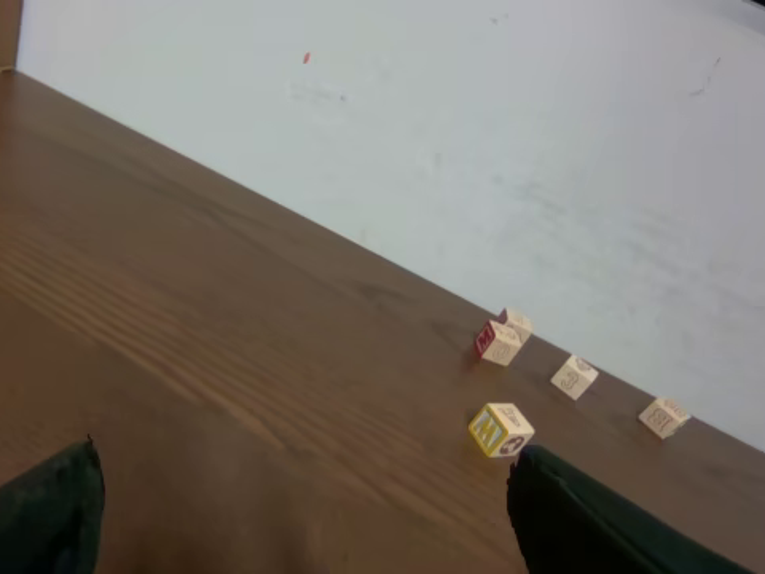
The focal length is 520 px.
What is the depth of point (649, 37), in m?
0.48
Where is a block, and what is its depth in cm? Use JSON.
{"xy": [501, 429], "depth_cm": 39.2}
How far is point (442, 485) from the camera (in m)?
0.35
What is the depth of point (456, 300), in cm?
61.4
